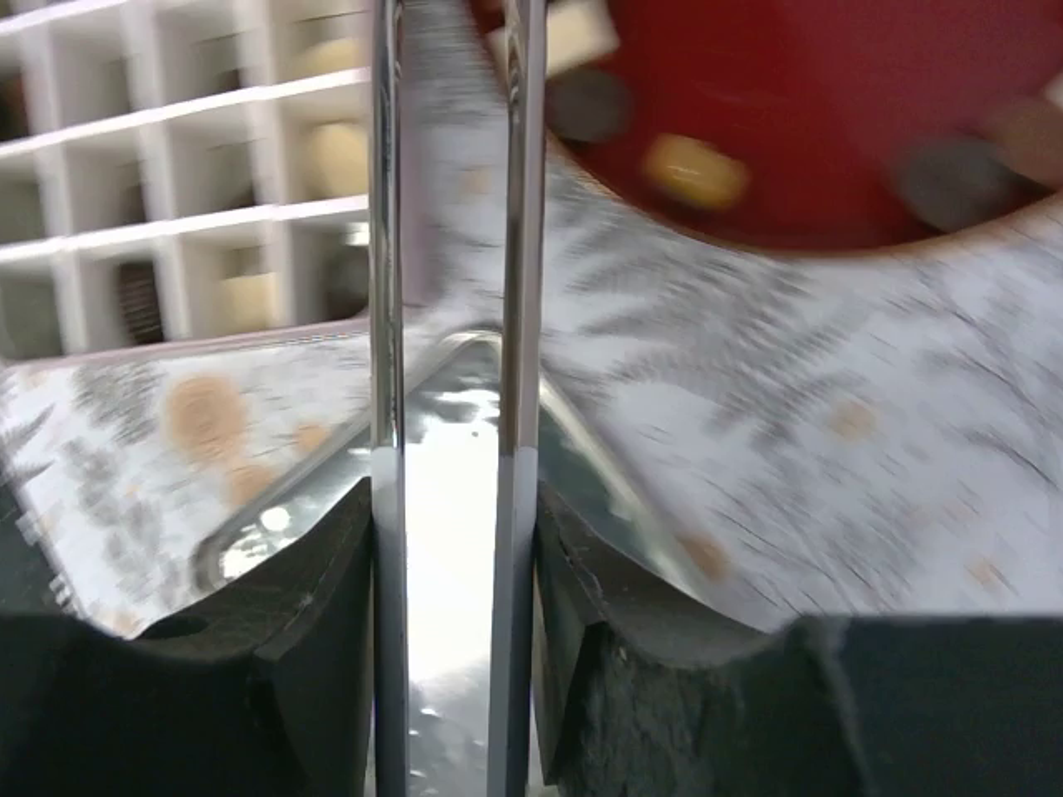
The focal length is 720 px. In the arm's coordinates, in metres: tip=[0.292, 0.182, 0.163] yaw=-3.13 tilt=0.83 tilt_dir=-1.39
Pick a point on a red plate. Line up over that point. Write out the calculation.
Red plate: pixel (816, 83)
Spot straight below the gripper: (528, 427)
Offset right in the picture ≈ 0.111 m
Offset up in the picture ≈ 0.132 m
Picture right, in the arm's axes = (cos(yaw), sin(yaw)) = (cos(-3.13), sin(-3.13)) = (-1.000, -0.012)
Picture up, in the arm's axes = (-sin(yaw), cos(yaw)) = (0.012, -1.000)
Move = offset right × picture right + offset up × picture up = 0.111 × (-1.000, -0.012) + 0.132 × (0.012, -1.000) = (-0.109, -0.133) m
Target = tip + move = (0.292, 0.182) + (-0.109, -0.133) = (0.183, 0.049) m
Distance to move = √((-0.109)² + (-0.133)²) = 0.172 m
Lined up to begin with (within 0.02 m)? 0.172 ≥ 0.02, so no
